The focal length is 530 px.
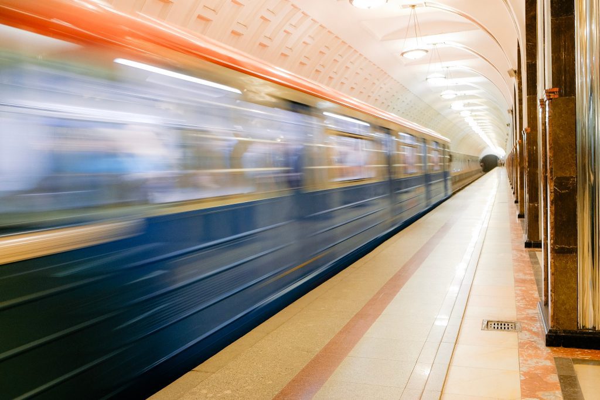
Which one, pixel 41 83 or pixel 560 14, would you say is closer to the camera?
pixel 41 83

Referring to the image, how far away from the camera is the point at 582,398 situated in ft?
10.7

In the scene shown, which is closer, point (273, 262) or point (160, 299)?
point (160, 299)

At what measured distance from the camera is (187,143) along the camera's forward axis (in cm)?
369

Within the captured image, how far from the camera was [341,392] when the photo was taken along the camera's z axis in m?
3.47

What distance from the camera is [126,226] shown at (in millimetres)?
3084

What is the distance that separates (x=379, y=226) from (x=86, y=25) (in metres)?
7.02

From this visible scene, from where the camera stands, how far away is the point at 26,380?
246cm

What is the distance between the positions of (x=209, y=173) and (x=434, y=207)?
13569 millimetres

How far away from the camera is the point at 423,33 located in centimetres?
1756

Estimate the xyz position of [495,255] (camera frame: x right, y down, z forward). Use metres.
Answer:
(3.01, 0.86, 8.14)

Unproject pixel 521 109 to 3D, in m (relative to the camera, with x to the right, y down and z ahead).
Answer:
(5.47, -2.23, 13.05)

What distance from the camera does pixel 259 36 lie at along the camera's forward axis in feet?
39.0

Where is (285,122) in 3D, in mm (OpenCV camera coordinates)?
(-148, -767, 5246)

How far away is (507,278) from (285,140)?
11.3 feet

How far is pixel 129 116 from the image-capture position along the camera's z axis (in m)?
3.19

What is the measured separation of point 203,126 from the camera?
153 inches

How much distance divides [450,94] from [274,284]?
2262cm

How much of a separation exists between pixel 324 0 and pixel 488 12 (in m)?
4.92

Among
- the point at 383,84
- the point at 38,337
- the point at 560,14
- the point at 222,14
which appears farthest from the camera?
the point at 383,84

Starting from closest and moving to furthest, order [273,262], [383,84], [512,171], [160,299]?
[160,299]
[273,262]
[383,84]
[512,171]

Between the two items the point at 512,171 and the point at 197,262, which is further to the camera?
the point at 512,171

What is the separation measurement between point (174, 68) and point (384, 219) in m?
6.52
